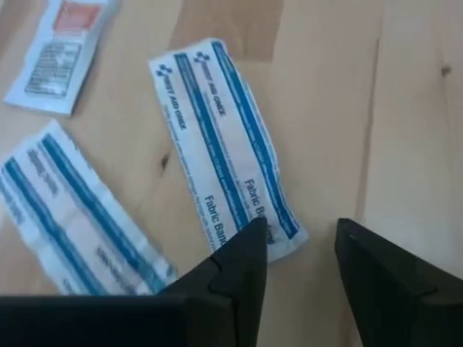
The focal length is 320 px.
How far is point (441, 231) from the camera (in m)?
0.093
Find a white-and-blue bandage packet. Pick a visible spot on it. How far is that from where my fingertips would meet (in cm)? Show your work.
Where the fingertips would meet: pixel (303, 230), depth ≈ 10.9 cm
White-and-blue bandage packet: pixel (219, 134), depth ≈ 10.6 cm
Forward = object depth - fingertip depth = 10.6 - 10.9 = -0.3 cm
Right of the fingertips ≈ -2.8 cm
Down from the fingertips ≈ -3.3 cm
Total distance = √(forward² + right² + down²) = √((-0.3)² + (-2.8)² + (-3.3)²) = 4.3 cm
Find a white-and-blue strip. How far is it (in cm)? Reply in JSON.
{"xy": [288, 224], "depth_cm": 9.7}
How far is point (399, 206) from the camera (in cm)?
9.6
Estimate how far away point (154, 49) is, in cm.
11.7
